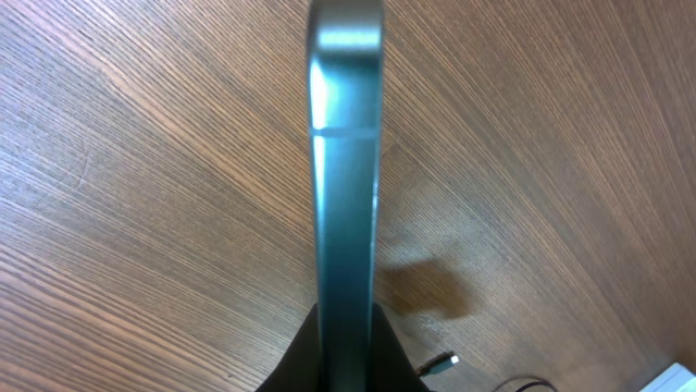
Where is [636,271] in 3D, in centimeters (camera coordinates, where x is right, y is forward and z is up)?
(31.9, 38.6, -8.2)

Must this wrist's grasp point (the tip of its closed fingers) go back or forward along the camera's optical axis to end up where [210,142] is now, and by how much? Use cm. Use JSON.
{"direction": "forward", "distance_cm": 13.6}

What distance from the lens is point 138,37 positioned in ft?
0.66

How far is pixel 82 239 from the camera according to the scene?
234 millimetres

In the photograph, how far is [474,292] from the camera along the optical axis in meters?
0.34

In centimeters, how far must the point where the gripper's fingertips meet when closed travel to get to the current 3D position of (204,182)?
17.9

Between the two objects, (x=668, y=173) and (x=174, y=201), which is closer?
(x=174, y=201)

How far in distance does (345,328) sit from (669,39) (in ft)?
1.24

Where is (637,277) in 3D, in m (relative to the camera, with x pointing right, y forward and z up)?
(0.324, 0.390, -0.089)

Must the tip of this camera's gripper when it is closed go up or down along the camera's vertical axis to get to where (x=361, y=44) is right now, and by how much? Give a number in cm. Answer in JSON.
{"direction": "up", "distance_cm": 5.2}

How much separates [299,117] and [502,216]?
7.82 inches

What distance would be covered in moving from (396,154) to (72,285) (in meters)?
0.25

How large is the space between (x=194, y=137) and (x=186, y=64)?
0.04 m

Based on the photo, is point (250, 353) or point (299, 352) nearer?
point (299, 352)

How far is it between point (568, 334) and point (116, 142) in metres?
0.47

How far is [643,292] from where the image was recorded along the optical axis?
1.319 feet

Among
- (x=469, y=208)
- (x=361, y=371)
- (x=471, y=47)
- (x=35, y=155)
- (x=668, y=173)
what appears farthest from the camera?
(x=668, y=173)

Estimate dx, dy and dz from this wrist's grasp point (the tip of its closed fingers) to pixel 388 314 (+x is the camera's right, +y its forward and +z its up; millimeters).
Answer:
(38, 225, -73)

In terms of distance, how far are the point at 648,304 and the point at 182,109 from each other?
53.2cm

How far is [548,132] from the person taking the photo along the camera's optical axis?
29.2 centimetres

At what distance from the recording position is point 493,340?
0.37 metres

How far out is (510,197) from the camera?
0.31 m

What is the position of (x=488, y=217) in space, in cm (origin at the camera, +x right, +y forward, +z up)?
(12.3, 30.8, -1.8)

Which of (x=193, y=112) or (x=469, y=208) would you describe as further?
(x=469, y=208)

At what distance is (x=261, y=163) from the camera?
0.24 m

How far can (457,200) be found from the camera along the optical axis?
11.59 inches

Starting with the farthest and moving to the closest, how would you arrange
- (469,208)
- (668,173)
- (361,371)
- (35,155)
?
(668,173)
(469,208)
(35,155)
(361,371)
